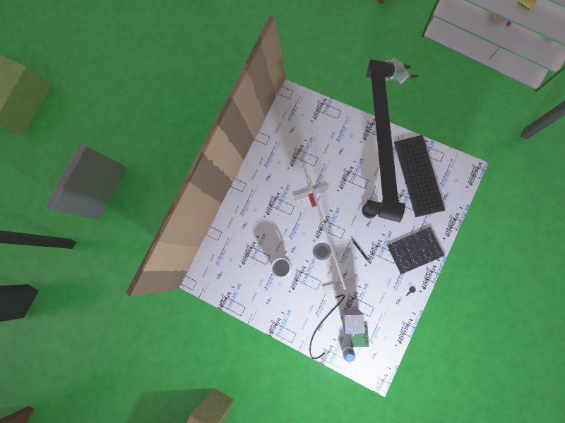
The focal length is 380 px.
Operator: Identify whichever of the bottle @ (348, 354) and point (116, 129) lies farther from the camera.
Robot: Point (116, 129) is deeper.
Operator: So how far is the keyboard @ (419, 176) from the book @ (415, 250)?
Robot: Around 1.1 feet, point to point.
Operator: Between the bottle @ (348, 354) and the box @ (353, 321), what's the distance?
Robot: Close to 0.5 feet.
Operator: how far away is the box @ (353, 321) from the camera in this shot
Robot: It's 4.8 feet away.
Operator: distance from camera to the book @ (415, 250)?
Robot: That's 5.4 feet.
